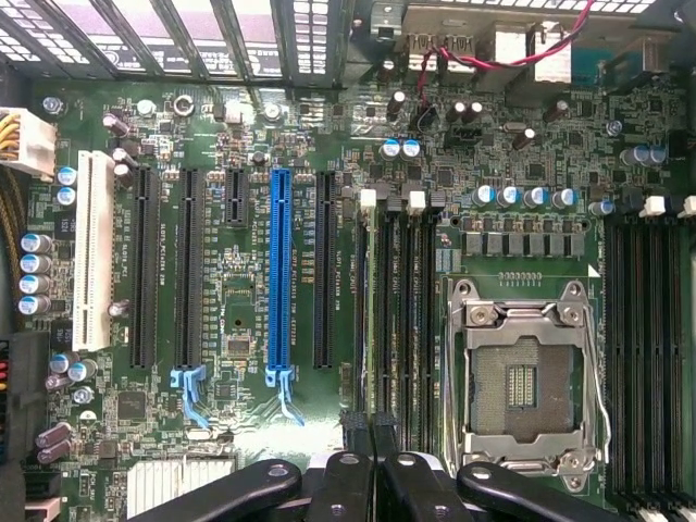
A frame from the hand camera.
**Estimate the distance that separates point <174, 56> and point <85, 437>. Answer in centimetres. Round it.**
17 cm

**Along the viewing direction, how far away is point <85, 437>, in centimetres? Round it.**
19 cm

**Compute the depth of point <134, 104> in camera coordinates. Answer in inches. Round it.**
8 in

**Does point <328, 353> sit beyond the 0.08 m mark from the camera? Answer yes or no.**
Yes

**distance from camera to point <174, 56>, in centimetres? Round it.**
18 cm

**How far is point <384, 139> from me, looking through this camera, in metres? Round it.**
0.21 m

